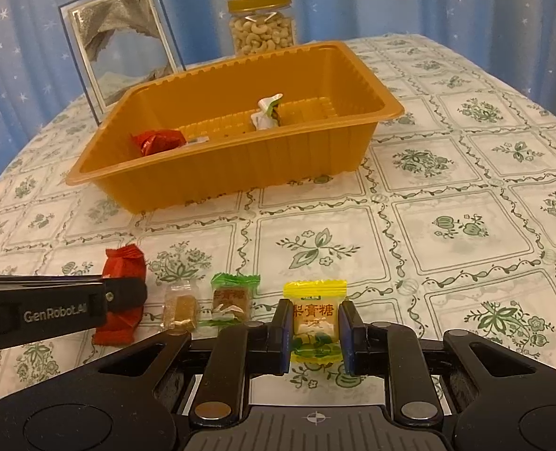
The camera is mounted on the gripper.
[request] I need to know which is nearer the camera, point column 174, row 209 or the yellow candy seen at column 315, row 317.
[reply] yellow candy seen at column 315, row 317
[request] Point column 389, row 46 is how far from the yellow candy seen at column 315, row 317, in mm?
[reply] 609
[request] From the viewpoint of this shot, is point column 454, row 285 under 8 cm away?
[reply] no
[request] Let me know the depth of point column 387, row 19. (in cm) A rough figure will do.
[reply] 67
